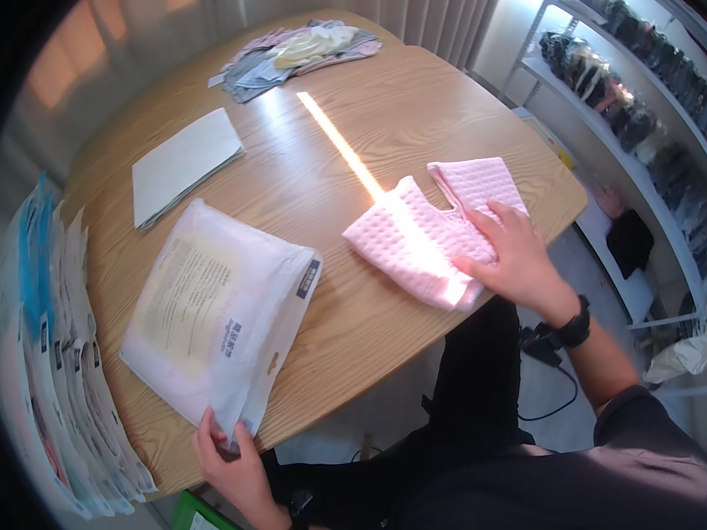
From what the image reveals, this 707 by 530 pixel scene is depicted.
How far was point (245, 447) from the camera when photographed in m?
0.25

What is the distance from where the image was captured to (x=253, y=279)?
30.5 centimetres

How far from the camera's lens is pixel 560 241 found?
1066 millimetres

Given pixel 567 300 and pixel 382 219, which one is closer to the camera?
pixel 567 300

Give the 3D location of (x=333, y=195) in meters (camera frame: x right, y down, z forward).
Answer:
(-0.030, -0.099, 0.380)

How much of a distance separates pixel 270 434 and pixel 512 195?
480 millimetres

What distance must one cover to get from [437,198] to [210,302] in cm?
33.6

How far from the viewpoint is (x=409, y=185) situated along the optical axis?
1.166ft

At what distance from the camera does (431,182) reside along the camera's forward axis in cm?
38.2

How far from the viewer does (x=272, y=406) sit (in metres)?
0.29

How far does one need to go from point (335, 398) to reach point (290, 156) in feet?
1.17

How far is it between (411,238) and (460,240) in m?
0.07

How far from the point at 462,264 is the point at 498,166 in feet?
0.62

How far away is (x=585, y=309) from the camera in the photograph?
231 mm

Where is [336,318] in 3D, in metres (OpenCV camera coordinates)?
(-0.021, 0.065, 0.328)

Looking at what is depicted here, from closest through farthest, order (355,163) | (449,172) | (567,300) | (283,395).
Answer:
(567,300), (283,395), (449,172), (355,163)

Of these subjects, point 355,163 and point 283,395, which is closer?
point 283,395

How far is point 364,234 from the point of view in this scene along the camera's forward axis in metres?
0.33

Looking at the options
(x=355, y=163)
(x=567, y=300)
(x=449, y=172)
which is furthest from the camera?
(x=355, y=163)

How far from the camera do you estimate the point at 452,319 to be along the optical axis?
12.60 inches

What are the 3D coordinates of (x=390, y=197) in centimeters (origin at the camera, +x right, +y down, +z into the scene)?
(4.8, -9.2, 35.7)

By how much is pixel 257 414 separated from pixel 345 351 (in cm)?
14.1

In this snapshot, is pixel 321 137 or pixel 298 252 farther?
pixel 321 137
